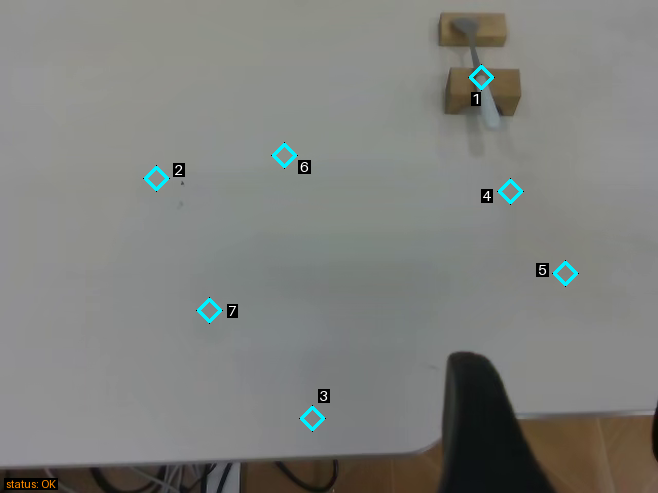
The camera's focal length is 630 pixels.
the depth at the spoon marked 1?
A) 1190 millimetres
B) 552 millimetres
B
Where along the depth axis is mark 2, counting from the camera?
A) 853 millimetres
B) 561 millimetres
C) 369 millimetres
B
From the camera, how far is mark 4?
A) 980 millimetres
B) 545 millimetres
B
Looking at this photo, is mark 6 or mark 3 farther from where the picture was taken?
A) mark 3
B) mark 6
B
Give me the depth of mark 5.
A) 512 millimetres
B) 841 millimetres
A
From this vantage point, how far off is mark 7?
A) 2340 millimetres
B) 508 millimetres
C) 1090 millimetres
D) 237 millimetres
B
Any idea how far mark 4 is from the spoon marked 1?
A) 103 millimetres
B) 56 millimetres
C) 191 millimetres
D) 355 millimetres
A
